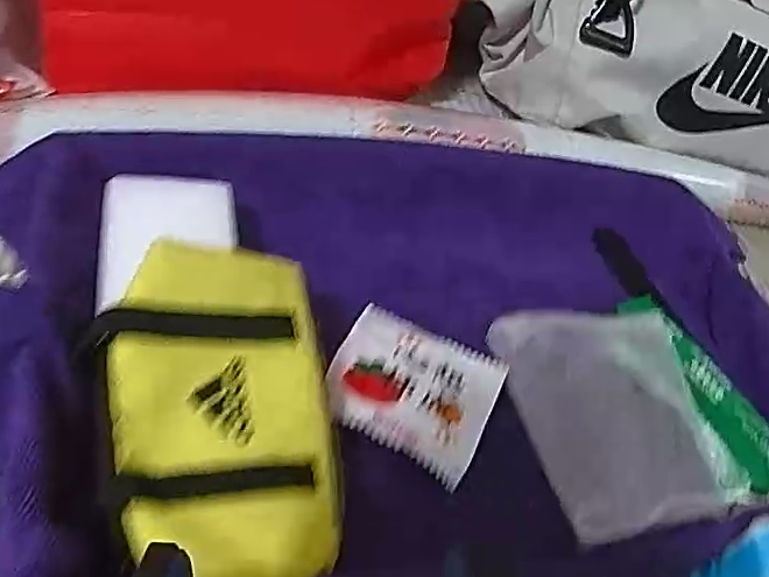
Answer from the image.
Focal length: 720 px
> Suppose the green packet at (727, 400) stays put and the yellow pouch gets nudged away from it. Seen from the camera, does the yellow pouch slide right or left?
left
> Suppose someone rolled the green packet at (727, 400) directly at the small snack packet at (413, 406). Would it head toward the left or right of the photo?
left
> Which direction should a lid resting on the small snack packet at (413, 406) be shifted in the image to cover the yellow pouch instead, left or right?
left
